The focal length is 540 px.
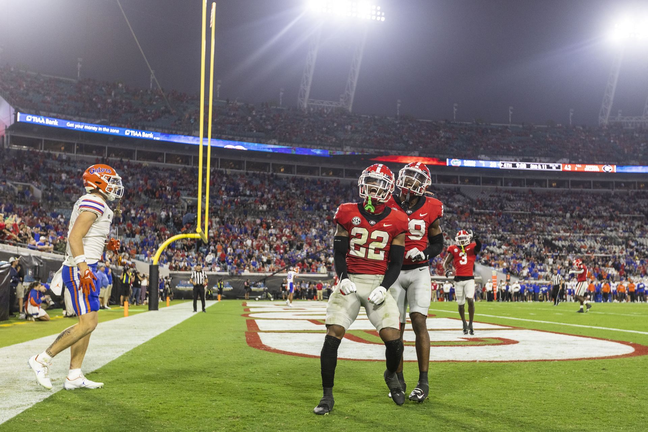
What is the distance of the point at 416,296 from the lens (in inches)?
190

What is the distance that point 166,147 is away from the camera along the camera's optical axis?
40.6 metres

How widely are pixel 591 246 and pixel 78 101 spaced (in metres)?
39.4

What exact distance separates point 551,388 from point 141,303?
821 inches

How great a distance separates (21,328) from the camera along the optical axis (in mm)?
10922

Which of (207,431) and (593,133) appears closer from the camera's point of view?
(207,431)

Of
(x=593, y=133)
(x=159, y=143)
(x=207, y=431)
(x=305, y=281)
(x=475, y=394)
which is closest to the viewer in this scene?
(x=207, y=431)

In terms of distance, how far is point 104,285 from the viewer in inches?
668

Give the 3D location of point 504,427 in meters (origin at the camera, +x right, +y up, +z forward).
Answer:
(1.15, -1.35, 3.44)

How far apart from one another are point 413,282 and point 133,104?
41398 mm

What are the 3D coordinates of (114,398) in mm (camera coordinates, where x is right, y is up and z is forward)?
(-1656, -1445, 4270)

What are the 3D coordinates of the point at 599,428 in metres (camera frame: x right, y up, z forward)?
(1.75, -1.35, 3.42)

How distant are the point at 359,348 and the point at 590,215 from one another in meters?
43.3

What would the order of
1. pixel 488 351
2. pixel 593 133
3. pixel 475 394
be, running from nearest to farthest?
1. pixel 475 394
2. pixel 488 351
3. pixel 593 133

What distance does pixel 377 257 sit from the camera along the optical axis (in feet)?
14.0

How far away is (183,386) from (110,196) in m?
1.85

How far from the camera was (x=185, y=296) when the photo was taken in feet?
96.3

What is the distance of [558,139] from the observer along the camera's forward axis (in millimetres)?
50781

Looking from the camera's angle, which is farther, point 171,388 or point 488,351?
point 488,351

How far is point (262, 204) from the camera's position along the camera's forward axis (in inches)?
1570

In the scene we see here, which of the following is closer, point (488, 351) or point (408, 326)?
point (488, 351)

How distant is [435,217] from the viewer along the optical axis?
5.07m

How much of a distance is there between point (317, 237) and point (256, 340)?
28261 millimetres
